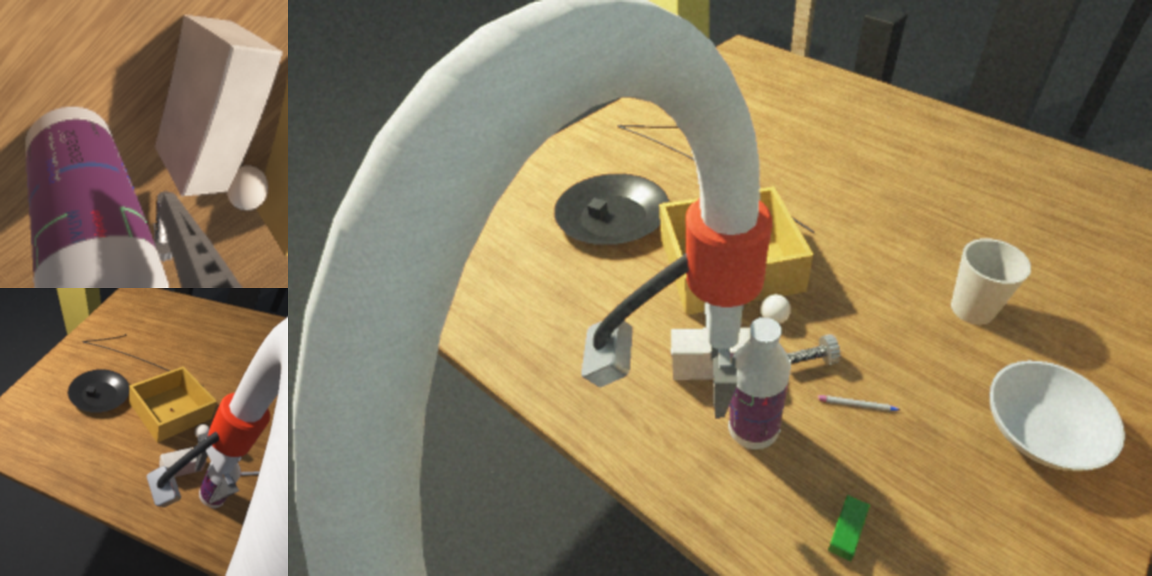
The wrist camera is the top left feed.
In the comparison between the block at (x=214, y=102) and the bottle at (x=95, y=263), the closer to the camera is the bottle.
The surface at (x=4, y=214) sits 24.9 centimetres from the camera.
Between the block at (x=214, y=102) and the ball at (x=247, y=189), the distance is 13.1 centimetres.
